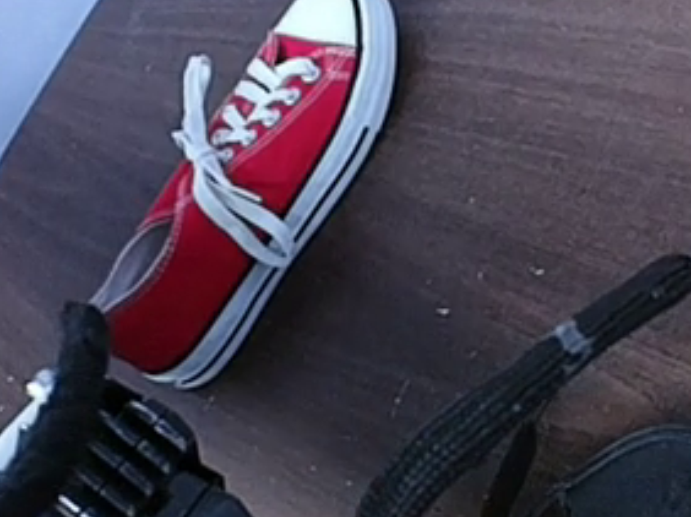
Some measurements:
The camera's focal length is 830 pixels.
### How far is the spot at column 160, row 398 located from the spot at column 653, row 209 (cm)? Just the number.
27.9

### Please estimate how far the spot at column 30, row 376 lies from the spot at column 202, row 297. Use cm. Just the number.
20.0

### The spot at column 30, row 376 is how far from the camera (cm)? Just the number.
53.7

